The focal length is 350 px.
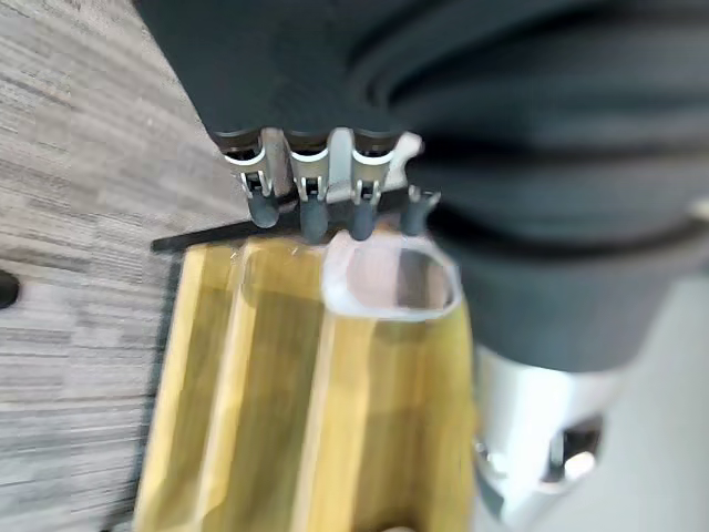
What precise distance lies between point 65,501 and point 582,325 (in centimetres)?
77.7

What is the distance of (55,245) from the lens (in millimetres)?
525

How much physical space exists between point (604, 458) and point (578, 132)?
18.11 inches

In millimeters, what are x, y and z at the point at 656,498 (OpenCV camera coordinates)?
(299, 215, 346)

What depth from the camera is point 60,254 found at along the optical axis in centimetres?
52.9

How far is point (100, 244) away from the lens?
0.567m

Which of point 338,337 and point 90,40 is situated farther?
point 90,40

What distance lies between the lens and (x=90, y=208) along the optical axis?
21.85 inches

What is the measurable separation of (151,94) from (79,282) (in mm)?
348

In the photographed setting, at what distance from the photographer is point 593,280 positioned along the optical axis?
0.058 metres

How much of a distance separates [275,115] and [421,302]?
0.353 meters

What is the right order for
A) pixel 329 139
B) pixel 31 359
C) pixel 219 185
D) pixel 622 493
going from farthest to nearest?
1. pixel 219 185
2. pixel 31 359
3. pixel 622 493
4. pixel 329 139

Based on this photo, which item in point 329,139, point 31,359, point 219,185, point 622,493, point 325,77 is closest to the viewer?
point 325,77

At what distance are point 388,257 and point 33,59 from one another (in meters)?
0.599

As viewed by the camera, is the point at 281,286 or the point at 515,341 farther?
the point at 281,286

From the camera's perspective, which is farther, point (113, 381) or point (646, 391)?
point (113, 381)

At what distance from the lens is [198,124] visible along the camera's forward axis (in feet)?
2.218

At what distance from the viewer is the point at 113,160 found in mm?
576

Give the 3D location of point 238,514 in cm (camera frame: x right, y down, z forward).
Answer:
(-16.8, 31.1, 47.1)

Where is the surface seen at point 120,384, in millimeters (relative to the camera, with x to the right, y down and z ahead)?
(-416, 168, 595)

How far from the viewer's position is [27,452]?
0.506m

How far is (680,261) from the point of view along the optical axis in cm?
5.7

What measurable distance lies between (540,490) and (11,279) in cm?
66.3
